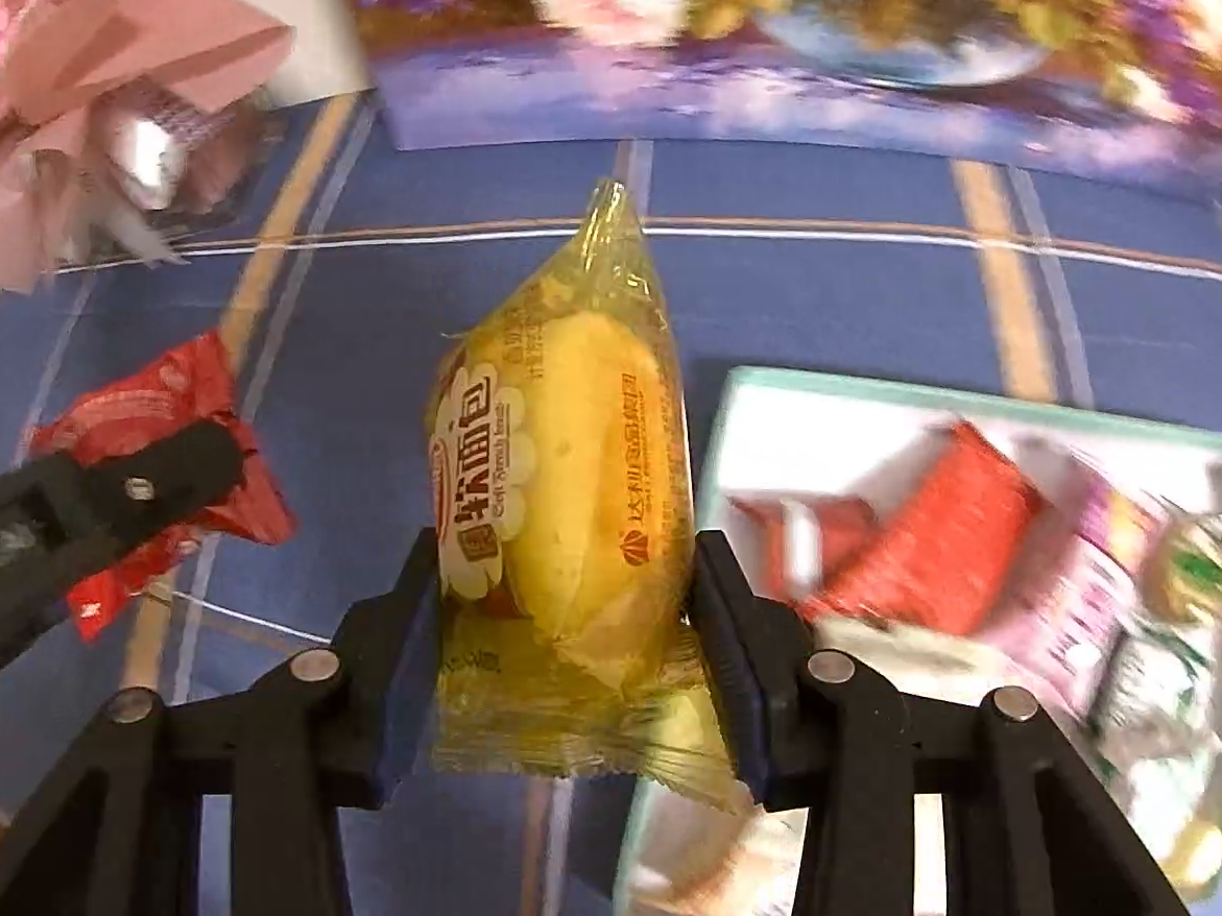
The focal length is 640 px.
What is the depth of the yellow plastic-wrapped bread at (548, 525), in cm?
10.7
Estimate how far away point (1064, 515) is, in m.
0.200
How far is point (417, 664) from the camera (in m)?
0.084
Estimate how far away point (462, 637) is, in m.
0.098
